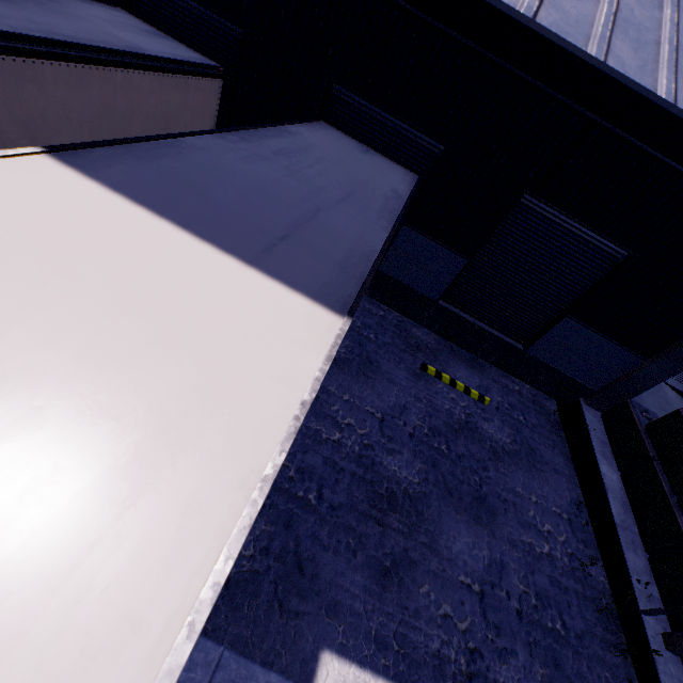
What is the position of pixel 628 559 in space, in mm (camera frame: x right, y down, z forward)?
(5982, 4556, 7129)

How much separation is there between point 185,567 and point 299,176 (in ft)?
14.9

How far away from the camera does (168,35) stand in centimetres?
756

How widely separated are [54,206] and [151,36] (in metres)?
7.28

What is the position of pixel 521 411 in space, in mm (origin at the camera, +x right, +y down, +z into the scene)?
(5385, 2093, 10227)

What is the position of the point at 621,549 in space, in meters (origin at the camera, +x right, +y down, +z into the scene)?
(5.97, 4.42, 7.28)

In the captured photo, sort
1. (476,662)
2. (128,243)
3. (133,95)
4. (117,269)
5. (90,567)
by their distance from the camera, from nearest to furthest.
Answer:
1. (90,567)
2. (117,269)
3. (128,243)
4. (476,662)
5. (133,95)

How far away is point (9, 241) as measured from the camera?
6.18 ft

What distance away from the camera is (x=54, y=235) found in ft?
6.75

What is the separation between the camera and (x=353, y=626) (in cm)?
486

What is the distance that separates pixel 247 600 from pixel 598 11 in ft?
22.2

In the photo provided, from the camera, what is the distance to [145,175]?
2979 millimetres

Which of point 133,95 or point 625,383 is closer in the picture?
point 133,95

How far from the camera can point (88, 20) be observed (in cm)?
579

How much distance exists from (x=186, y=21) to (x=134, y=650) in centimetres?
1103

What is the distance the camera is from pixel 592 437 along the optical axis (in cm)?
944

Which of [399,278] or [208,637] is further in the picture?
[399,278]

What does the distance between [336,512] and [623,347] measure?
8692 millimetres

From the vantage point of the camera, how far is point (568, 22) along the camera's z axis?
6.67ft

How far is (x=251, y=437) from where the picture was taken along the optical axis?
166 centimetres

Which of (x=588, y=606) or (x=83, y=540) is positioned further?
(x=588, y=606)

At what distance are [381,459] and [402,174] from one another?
612cm

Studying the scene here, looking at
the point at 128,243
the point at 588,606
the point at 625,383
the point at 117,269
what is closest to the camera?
the point at 117,269
